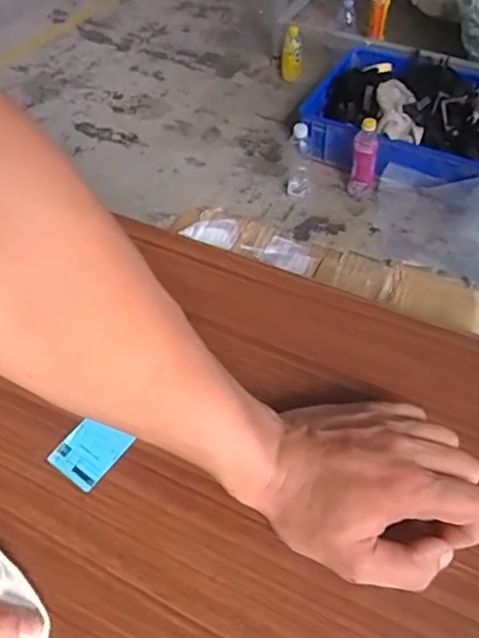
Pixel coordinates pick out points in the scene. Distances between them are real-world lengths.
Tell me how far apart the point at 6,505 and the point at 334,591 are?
8.34 inches

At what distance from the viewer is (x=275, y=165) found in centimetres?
151.2

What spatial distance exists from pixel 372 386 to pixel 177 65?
166.5 cm

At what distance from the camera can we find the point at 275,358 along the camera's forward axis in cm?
46.0

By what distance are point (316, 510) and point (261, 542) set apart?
50 millimetres

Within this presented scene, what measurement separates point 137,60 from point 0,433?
1800mm

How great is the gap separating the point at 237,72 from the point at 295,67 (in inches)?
8.25

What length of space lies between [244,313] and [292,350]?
0.168 ft

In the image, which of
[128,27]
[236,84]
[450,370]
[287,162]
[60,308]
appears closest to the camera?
[60,308]

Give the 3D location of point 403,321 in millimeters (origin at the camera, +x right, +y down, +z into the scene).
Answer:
(130, 1, 458)

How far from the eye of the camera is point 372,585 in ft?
1.151

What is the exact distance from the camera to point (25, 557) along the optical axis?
0.371m

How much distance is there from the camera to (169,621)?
0.350 meters

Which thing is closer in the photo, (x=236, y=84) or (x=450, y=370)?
(x=450, y=370)

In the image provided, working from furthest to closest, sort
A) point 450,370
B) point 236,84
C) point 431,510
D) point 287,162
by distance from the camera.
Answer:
point 236,84 > point 287,162 > point 450,370 > point 431,510

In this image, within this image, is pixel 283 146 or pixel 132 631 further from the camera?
pixel 283 146

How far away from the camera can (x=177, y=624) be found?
1.144 feet

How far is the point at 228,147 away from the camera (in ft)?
5.210

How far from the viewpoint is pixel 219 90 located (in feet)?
5.826

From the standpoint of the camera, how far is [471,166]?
1.325 m

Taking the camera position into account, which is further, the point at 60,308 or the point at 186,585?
the point at 186,585

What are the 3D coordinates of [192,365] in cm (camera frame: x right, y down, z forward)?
(-2.3, 2.2, 28.5)

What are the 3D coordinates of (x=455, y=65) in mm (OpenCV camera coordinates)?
(600, -703, 1530)
